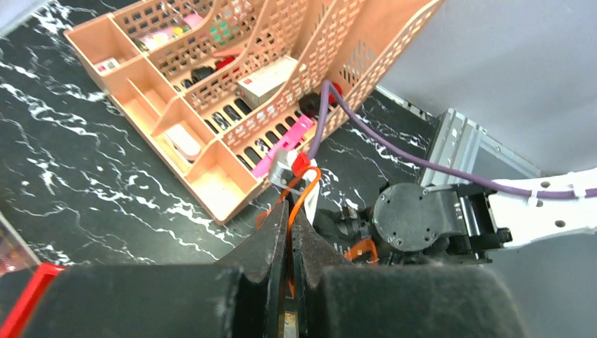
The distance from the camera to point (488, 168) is 0.61 m.
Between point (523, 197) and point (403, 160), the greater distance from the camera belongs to point (403, 160).
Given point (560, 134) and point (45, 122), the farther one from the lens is point (560, 134).
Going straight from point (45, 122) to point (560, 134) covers 0.88 m.
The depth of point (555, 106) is 0.53 m.
